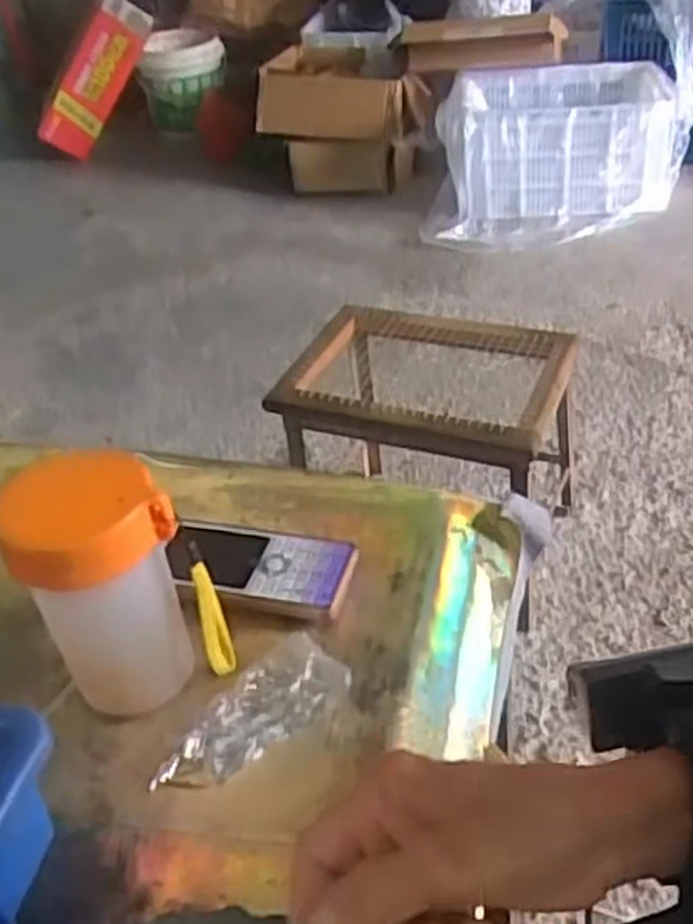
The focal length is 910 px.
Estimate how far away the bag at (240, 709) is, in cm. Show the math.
Edges: (152, 792), (331, 655)
Real span parallel to the image plane ≈ 11.7 cm
Apparent span = √((331 − 152)² + (792 − 655)²) = 225 px
Depth = focal length × real span ÷ apparent span = 910 × 11.7 ÷ 225 = 47.3 cm
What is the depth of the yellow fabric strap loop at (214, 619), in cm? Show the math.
Edges: (197, 561), (226, 676)
Real span parallel to the image plane ≈ 6.0 cm
Apparent span = √((226 − 197)² + (676 − 561)²) = 119 px
Depth = focal length × real span ÷ apparent span = 910 × 6.0 ÷ 119 = 45.9 cm
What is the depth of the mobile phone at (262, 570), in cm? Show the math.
Edges: (168, 552), (348, 578)
Real span parallel to the image plane ≈ 10.7 cm
Apparent span = √((348 − 168)² + (578 − 552)²) = 182 px
Depth = focal length × real span ÷ apparent span = 910 × 10.7 ÷ 182 = 53.5 cm
